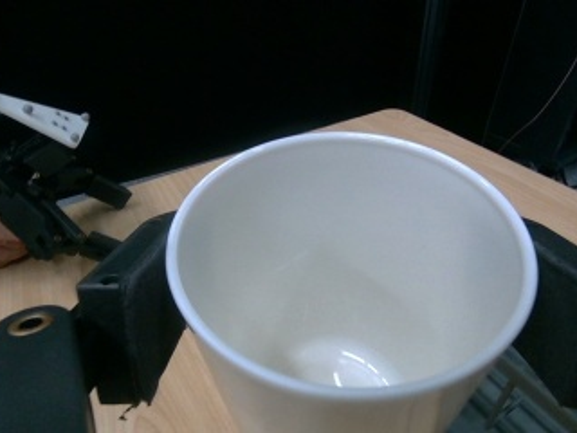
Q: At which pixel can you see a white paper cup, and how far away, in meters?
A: (352, 271), 0.13 metres
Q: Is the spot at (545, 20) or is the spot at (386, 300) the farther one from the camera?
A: The spot at (545, 20).
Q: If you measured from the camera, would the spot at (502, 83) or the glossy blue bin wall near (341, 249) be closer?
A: Not in view.
